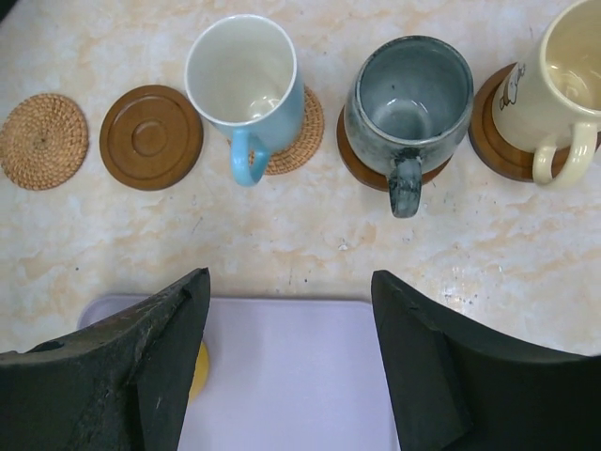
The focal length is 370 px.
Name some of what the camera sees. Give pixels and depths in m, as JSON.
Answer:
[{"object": "counter", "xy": [310, 253], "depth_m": 0.347}, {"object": "grey-green mug", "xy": [408, 102], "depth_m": 0.330}, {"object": "woven coaster", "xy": [43, 142], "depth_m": 0.395}, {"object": "lavender tray", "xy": [300, 376], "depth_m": 0.334}, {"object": "wooden coaster", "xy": [150, 138], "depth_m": 0.375}]

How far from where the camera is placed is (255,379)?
1.116 feet

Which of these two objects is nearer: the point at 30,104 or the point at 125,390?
the point at 125,390

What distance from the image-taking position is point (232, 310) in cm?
35.0

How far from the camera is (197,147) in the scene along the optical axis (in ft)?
1.197

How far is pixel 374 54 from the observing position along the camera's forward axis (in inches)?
10.15

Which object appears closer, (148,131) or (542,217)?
(542,217)

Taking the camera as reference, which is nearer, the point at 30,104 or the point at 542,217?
the point at 542,217

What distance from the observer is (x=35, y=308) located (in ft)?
1.254

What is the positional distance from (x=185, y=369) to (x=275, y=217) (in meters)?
0.245

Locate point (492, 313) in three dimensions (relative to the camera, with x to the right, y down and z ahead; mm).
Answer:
(168, 74, 319)

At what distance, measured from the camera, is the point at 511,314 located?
1.038 ft

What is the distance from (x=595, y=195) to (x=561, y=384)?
1.157 ft

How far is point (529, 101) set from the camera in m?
0.259

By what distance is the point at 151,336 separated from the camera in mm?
90

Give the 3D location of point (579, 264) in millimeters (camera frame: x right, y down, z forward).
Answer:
(240, 31, 312)

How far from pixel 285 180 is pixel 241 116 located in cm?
7.6

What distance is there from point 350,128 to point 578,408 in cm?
25.4
